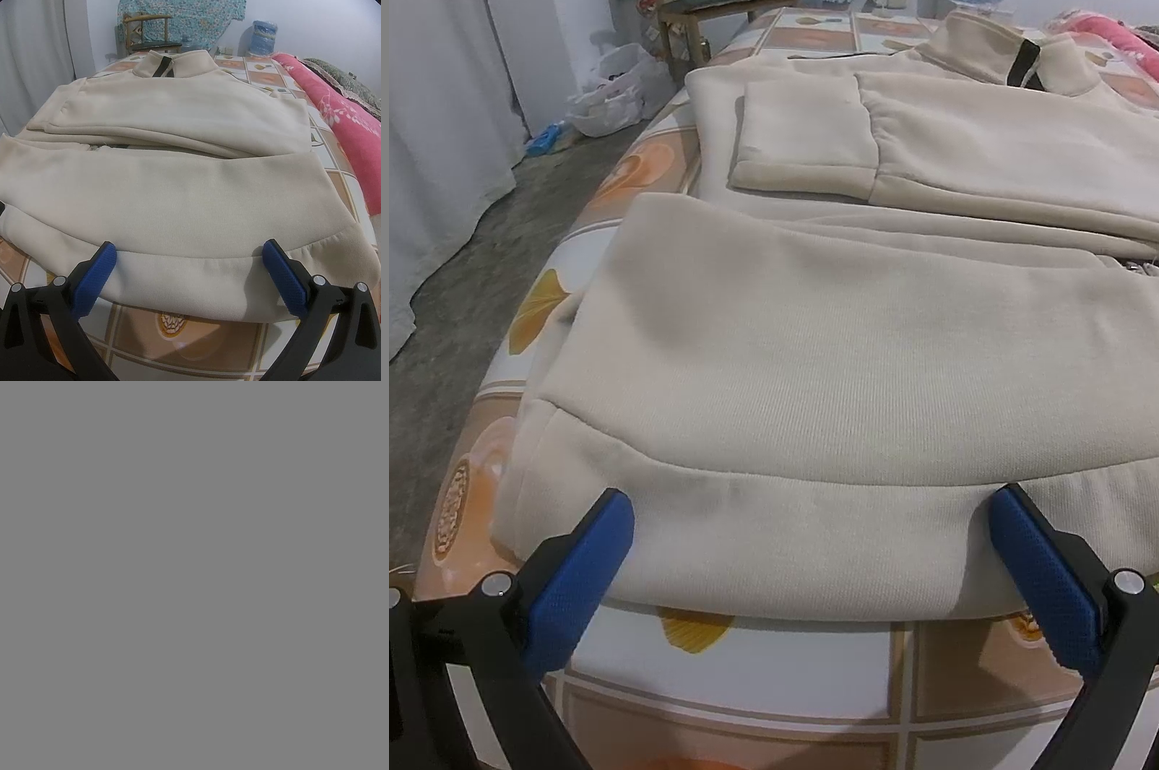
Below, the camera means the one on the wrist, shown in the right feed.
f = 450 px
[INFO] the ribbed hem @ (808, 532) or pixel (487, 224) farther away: pixel (487, 224)
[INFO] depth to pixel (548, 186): 117.2 centimetres
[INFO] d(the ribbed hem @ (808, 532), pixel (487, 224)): 145.9 centimetres
